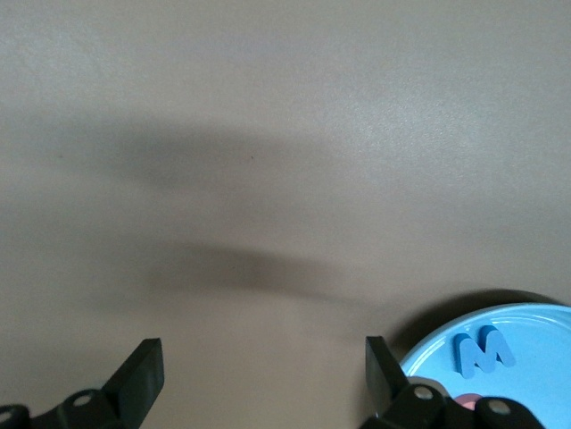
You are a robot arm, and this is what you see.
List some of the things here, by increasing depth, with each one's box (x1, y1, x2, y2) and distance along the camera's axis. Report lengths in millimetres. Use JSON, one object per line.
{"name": "blue letter M", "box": [454, 325, 516, 379], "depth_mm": 237}
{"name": "blue plate", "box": [401, 303, 571, 429], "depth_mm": 245}

